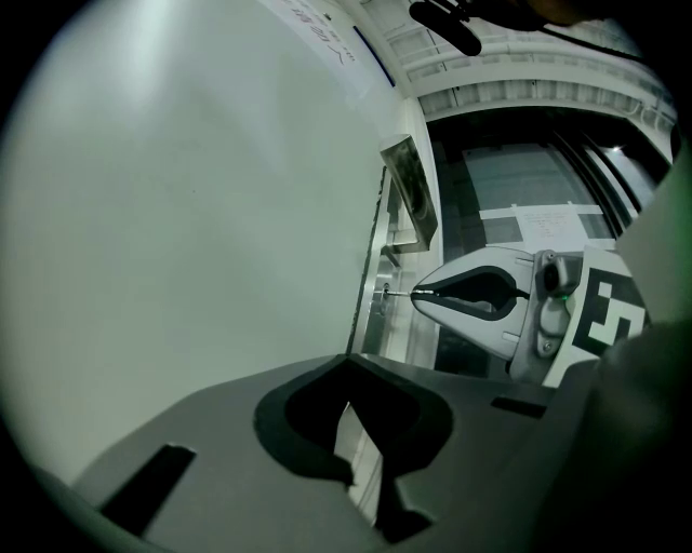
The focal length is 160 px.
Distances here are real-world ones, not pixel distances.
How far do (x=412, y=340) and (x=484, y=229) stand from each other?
659 millimetres

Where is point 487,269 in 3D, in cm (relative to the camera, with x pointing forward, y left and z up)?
(11.8, -12.6, 0.5)

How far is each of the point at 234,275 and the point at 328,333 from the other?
0.084m

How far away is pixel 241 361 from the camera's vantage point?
74mm

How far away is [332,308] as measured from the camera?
13.4 cm

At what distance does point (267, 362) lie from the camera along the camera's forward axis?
0.283 ft

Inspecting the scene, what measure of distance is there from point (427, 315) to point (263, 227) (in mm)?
151

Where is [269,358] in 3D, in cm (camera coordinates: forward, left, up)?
(8.8, 4.6, -5.1)

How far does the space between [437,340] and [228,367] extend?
0.302 metres

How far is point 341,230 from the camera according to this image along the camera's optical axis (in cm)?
14.5

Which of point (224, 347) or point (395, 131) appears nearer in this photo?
point (224, 347)

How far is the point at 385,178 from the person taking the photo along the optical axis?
8.79 inches

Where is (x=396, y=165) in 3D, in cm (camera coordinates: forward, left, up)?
(10.4, -3.8, 8.1)

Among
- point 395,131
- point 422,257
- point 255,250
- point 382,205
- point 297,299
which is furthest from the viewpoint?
point 395,131

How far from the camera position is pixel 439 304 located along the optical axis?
0.134 metres

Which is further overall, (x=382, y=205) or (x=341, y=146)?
(x=382, y=205)

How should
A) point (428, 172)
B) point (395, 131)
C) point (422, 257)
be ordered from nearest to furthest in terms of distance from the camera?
point (422, 257)
point (395, 131)
point (428, 172)

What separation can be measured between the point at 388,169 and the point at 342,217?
0.192 feet

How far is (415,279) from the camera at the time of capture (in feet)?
0.751

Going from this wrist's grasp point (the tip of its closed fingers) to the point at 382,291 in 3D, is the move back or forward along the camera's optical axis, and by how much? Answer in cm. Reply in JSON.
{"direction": "forward", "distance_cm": 6.8}

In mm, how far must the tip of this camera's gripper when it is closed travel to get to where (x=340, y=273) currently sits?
65

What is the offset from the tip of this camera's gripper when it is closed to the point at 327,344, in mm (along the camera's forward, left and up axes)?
(18, 23, -3)

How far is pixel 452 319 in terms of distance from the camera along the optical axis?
12.2 cm

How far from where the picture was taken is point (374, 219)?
19.6 cm

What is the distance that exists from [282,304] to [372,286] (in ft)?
0.317

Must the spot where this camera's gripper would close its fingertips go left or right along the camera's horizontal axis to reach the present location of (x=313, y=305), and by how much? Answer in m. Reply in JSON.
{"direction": "left", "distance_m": 0.032}

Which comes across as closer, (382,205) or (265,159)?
(265,159)
